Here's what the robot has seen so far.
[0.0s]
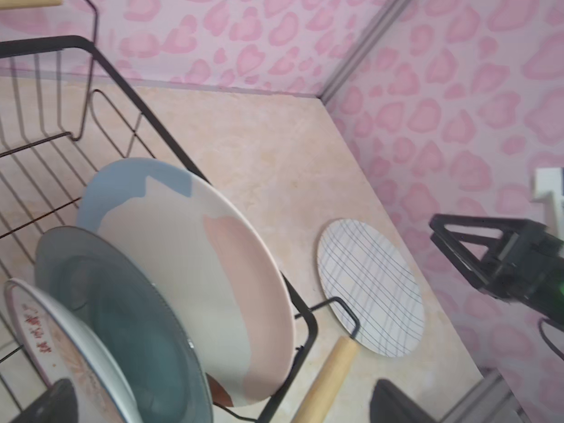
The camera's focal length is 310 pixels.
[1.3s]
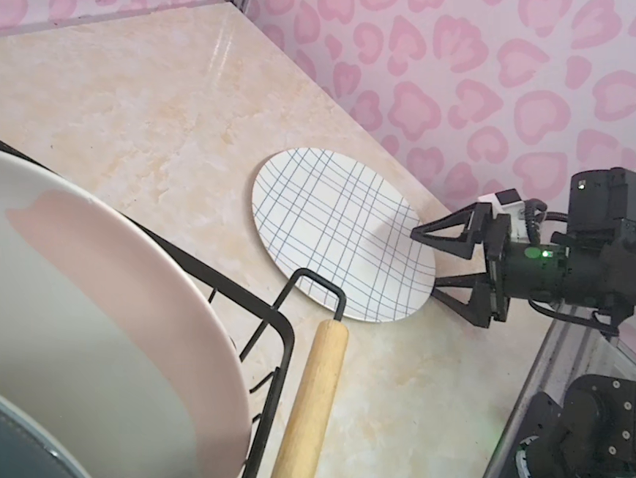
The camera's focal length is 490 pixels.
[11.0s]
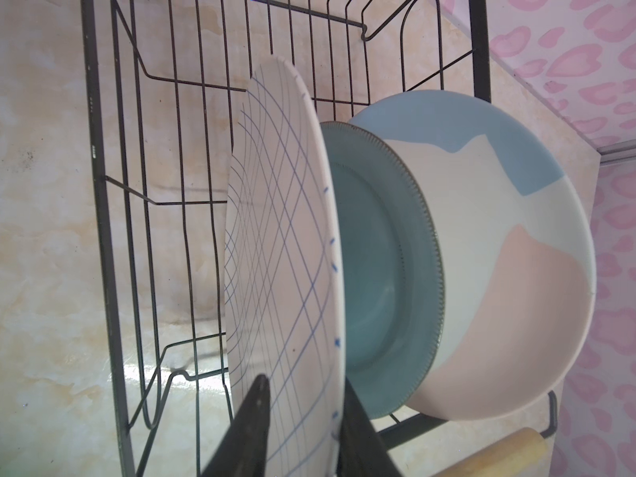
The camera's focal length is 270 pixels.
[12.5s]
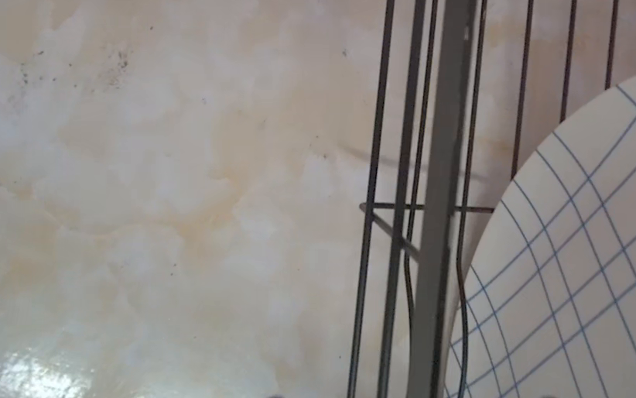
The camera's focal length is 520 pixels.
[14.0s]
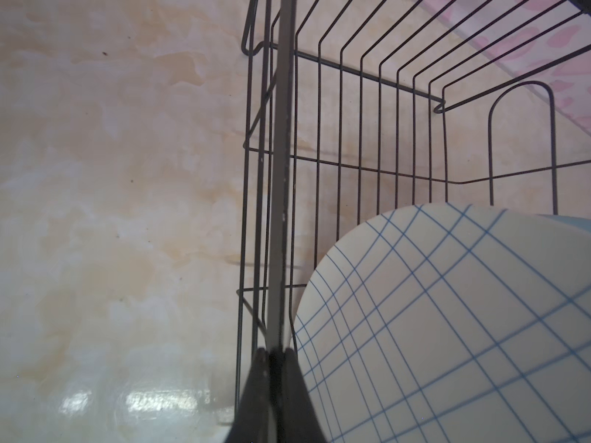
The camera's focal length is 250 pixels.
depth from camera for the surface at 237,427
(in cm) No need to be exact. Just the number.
6

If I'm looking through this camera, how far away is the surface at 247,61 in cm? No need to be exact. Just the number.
25

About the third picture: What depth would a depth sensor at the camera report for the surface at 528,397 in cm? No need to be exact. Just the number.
17

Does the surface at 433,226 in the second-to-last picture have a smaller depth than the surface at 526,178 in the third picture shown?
Yes.

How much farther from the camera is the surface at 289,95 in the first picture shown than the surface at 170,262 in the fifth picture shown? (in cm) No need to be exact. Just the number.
62

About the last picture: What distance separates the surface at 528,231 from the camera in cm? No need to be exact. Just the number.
11

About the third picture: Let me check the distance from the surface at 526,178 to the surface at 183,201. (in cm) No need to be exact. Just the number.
29

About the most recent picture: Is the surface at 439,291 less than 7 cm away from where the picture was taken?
No.

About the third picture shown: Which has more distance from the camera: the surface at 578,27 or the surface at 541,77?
surface at 541,77

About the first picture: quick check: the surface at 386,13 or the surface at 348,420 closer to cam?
surface at 348,420

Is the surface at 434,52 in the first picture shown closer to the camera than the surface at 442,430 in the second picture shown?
No.

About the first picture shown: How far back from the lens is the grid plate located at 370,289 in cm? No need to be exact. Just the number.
63

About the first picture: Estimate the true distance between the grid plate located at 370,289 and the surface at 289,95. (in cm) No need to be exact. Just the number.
49

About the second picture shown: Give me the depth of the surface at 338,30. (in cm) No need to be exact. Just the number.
83

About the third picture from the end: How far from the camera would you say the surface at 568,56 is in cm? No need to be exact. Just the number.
51

